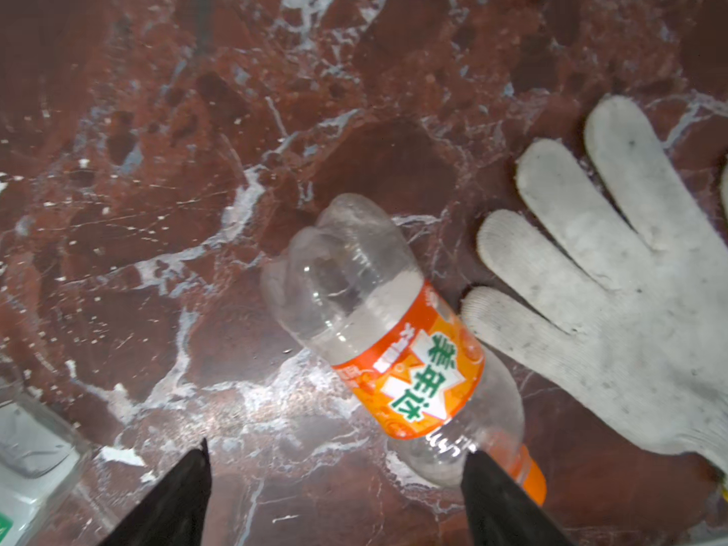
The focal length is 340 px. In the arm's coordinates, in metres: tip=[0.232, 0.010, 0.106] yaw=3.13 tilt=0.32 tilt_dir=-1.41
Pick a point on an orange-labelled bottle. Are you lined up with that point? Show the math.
Orange-labelled bottle: pixel (405, 370)
Spot straight below the gripper: (335, 381)
Error right in the image ≈ 0.028 m
Error up in the image ≈ 0.009 m
Image right, in the arm's axes = (cos(yaw), sin(yaw)) = (cos(3.13), sin(3.13)) = (-1.000, 0.012)
Image up, in the arm's axes = (-sin(yaw), cos(yaw)) = (-0.012, -1.000)
Move = error right × image right + error up × image up = 0.028 × (-1.000, 0.012) + 0.009 × (-0.012, -1.000) = (-0.028, -0.009) m
New position = tip + move = (0.232, 0.010) + (-0.028, -0.009) = (0.204, 0.001) m
Length of the move = √((-0.028)² + (-0.009)²) = 0.029 m
Lined up (within 0.02 m)? 0.029 ≥ 0.02, so no
